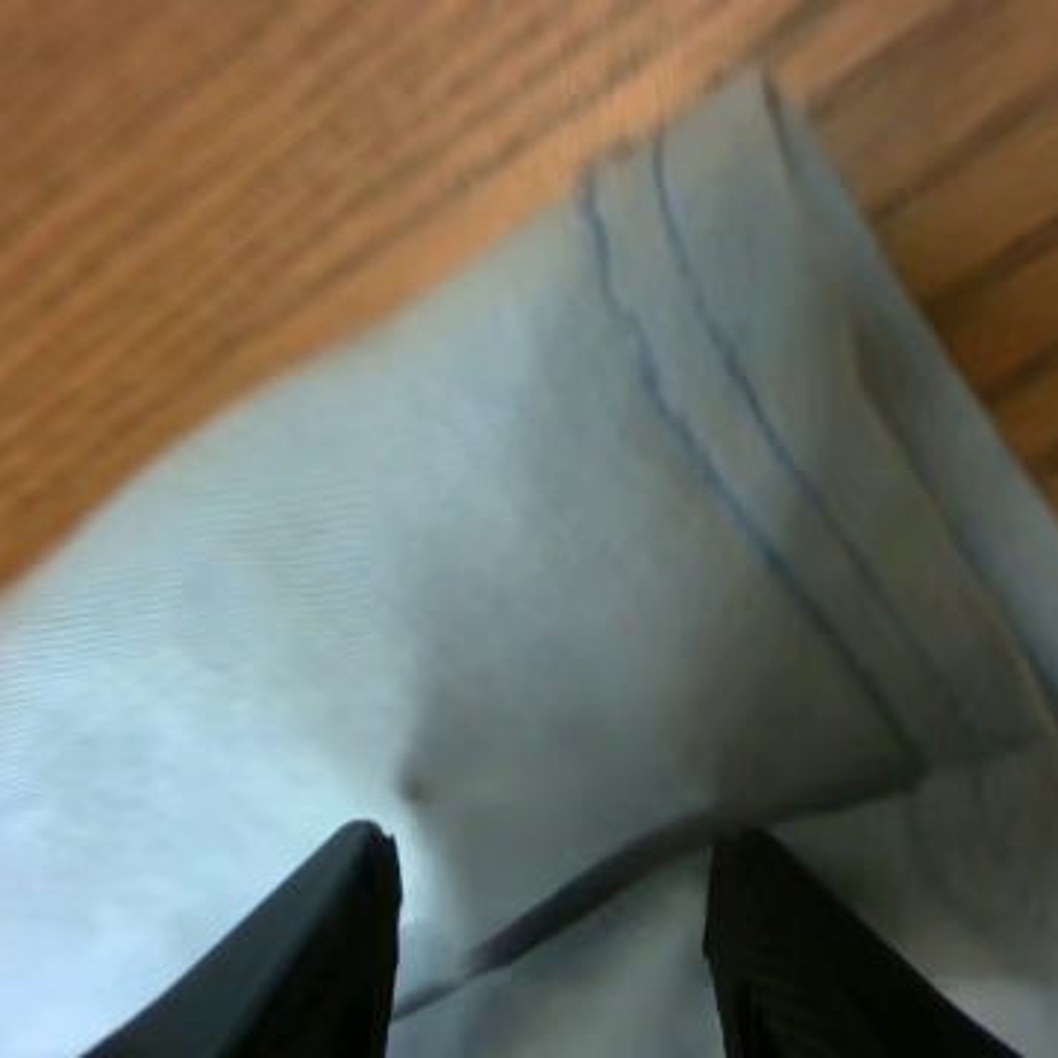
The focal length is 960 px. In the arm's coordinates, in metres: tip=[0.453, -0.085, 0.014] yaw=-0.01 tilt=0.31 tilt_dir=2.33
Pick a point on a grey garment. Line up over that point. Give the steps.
Grey garment: pixel (606, 571)
Going straight down, the gripper lands at: (585, 783)
Error right in the picture: about 0.003 m
Error up in the picture: about 0.026 m
Picture right, in the arm's axes = (cos(yaw), sin(yaw)) = (cos(-0.01), sin(-0.01)) = (1.000, -0.010)
Picture up, in the arm's axes = (-sin(yaw), cos(yaw)) = (0.010, 1.000)
Move = error right * picture right + error up * picture up = 0.003 * (1.000, -0.010) + 0.026 * (0.010, 1.000) = (0.003, 0.026) m
New position = tip + move = (0.453, -0.085) + (0.003, 0.026) = (0.456, -0.059) m
Distance to move = sqrt(0.003^2 + 0.026^2) = 0.026 m
Lined up before the move (within 0.02 m)? 0.026 >= 0.02, so no
